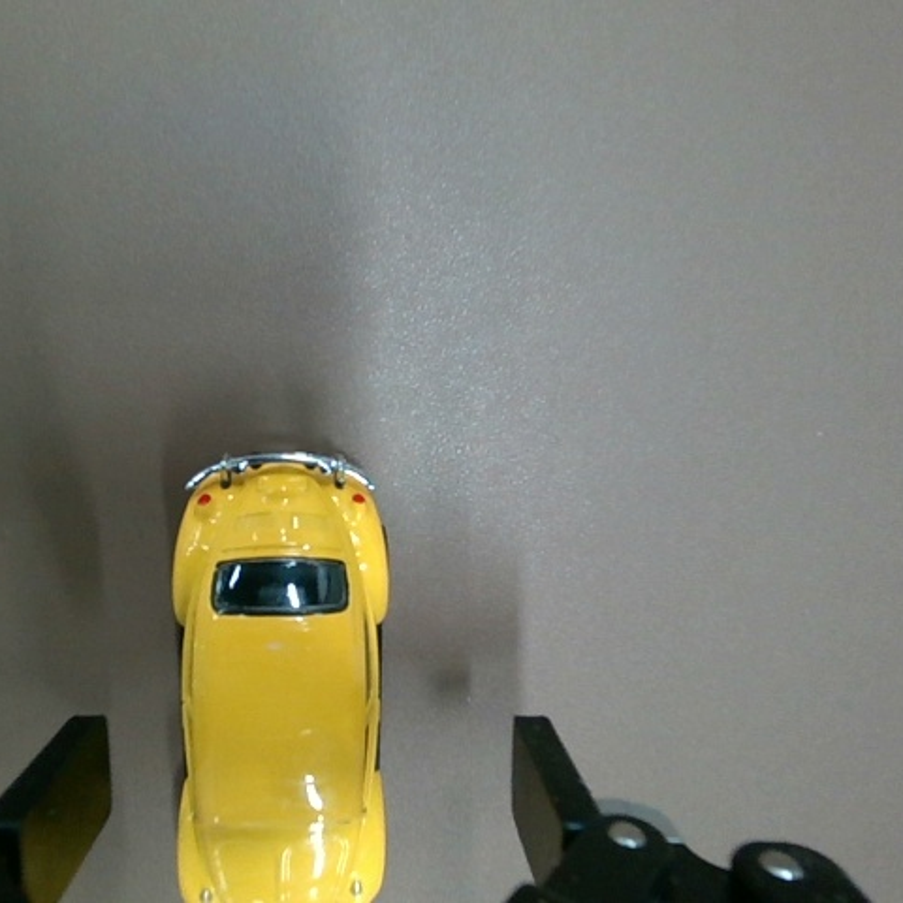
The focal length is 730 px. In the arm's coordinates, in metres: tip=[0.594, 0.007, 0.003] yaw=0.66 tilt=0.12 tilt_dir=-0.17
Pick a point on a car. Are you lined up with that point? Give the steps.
Car: pixel (277, 700)
Going straight down, the gripper lands at: (311, 735)
Offset right in the picture ≈ -0.006 m
Offset up in the picture ≈ 0.021 m
Picture right, in the arm's axes = (cos(yaw), sin(yaw)) = (cos(0.66), sin(0.66)) = (0.790, 0.613)
Picture up, in the arm's axes = (-sin(yaw), cos(yaw)) = (-0.613, 0.790)
Move = offset right * picture right + offset up * picture up = -0.006 * (0.790, 0.613) + 0.021 * (-0.613, 0.790) = (-0.018, 0.013) m
Target = tip + move = (0.594, 0.007) + (-0.018, 0.013) = (0.576, 0.020) m
Length of the move = sqrt((-0.018)^2 + 0.013^2) = 0.022 m
Lined up (within 0.02 m)? 0.022 >= 0.02, so no
